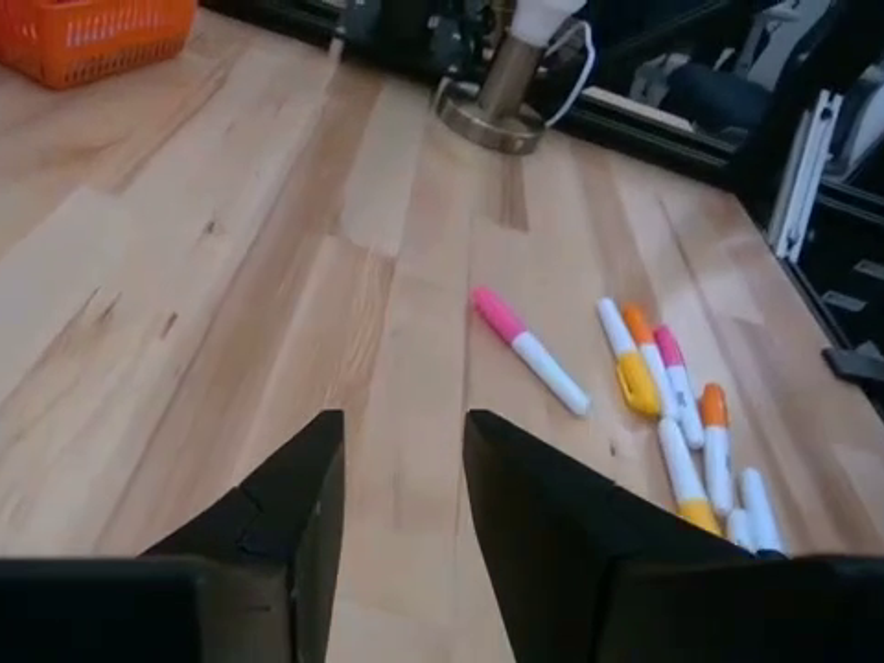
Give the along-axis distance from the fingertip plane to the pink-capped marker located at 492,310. approx. 21.3 cm
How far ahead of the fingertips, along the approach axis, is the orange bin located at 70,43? approx. 30.4 cm
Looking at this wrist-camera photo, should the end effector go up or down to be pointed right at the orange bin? up
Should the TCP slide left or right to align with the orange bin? left
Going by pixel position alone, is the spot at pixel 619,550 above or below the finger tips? below
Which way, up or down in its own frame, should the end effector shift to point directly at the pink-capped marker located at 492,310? down
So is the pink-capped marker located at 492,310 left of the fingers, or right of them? right
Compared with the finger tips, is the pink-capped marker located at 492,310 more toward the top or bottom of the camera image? top
